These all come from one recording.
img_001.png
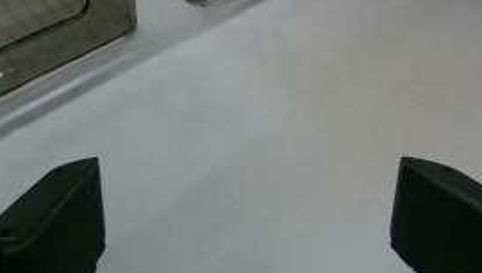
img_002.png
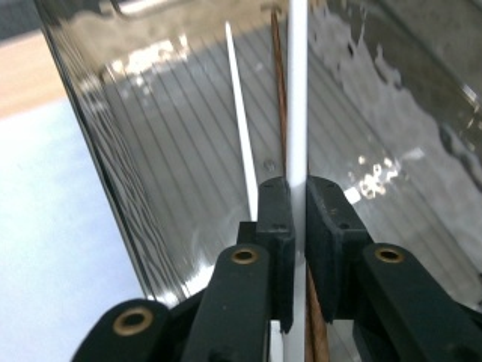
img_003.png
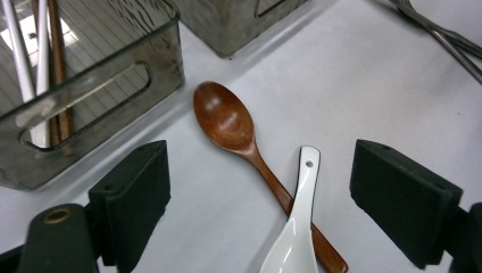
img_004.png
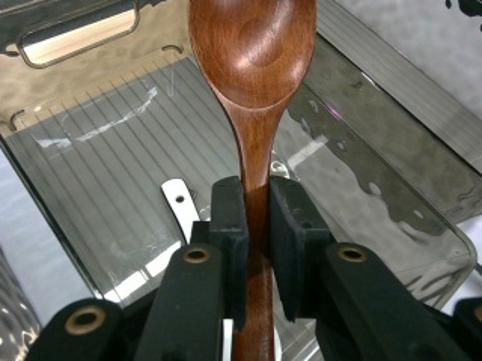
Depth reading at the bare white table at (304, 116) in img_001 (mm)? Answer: 239 mm
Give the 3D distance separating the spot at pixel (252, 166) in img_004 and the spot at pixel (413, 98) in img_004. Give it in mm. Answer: 281 mm
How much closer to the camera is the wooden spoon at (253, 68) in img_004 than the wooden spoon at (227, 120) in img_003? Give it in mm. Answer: 116 mm
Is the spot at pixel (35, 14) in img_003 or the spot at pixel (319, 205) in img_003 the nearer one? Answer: The spot at pixel (319, 205) in img_003
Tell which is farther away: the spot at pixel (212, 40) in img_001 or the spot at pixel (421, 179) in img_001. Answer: The spot at pixel (212, 40) in img_001
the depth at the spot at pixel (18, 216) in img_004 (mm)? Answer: 203 mm
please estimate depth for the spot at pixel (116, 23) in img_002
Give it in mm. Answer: 228 mm
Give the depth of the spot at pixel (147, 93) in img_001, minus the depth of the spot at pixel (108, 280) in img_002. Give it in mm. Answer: 43 mm
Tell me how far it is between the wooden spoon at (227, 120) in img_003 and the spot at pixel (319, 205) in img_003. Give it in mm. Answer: 103 mm
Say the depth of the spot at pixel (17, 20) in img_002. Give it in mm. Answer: 1217 mm
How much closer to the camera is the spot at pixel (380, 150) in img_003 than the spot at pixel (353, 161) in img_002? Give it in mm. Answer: 117 mm
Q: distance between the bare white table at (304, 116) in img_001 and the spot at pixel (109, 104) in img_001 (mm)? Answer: 116 mm
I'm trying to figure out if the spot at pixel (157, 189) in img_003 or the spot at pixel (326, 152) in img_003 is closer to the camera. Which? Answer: The spot at pixel (157, 189) in img_003
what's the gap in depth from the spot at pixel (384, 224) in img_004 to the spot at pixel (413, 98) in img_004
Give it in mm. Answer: 105 mm
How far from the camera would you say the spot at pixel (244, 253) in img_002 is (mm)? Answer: 72 mm
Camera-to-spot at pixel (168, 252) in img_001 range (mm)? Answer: 183 mm
